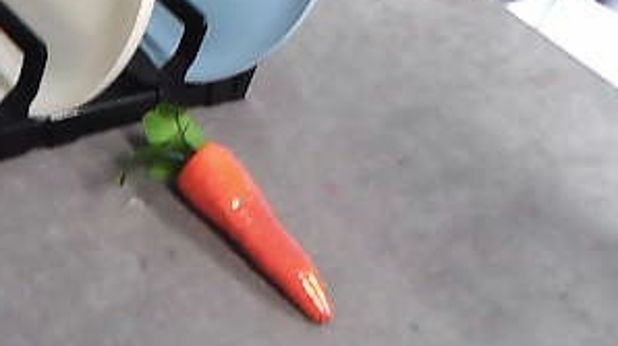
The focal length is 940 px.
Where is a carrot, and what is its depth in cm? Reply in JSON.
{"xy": [214, 183], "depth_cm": 59.3}
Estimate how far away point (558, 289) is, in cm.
69.1
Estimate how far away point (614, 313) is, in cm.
69.3
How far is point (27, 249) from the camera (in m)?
0.55
